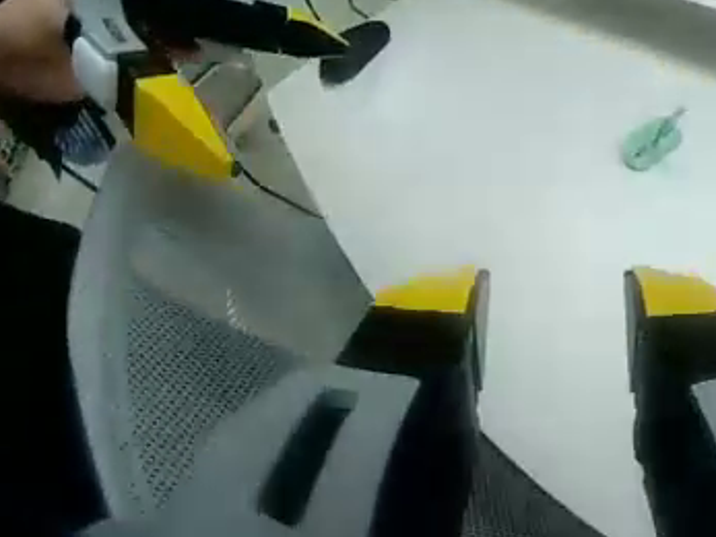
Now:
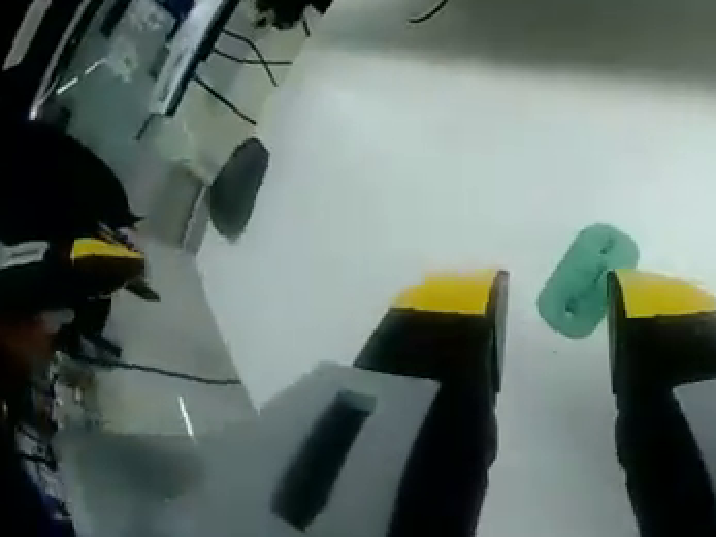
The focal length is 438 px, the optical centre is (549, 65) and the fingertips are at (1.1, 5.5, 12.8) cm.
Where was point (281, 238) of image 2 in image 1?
[383, 106]
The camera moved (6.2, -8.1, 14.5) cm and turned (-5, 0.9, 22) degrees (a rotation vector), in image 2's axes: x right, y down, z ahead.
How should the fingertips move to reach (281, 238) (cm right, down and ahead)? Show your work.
Same point in image 1: (383, 106)
Lens distortion: too large to triangulate
Depth by eye ≈ 26.7 cm
Right of the camera ≈ -20.3 cm
Down from the camera ≈ 13.1 cm
Offset = (right, down, depth) - fingertips = (-20.3, 13.1, 26.7) - (1.1, 5.5, 12.8) = (-21.4, 7.6, 13.9) cm
Is that point where the fingertips would close? no
